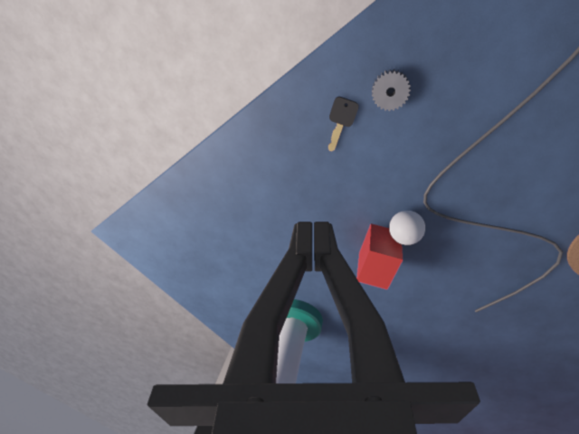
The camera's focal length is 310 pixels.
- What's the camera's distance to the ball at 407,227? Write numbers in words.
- three hundred thirty-four millimetres
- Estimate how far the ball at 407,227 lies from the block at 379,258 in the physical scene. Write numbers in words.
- forty-seven millimetres
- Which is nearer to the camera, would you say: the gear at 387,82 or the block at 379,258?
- the gear
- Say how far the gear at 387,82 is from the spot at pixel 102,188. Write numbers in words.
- one thousand five hundred fifty-two millimetres
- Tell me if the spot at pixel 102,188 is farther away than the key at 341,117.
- yes
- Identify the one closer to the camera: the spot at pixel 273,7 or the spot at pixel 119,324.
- the spot at pixel 273,7
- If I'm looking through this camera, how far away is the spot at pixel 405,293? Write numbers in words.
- four hundred forty millimetres
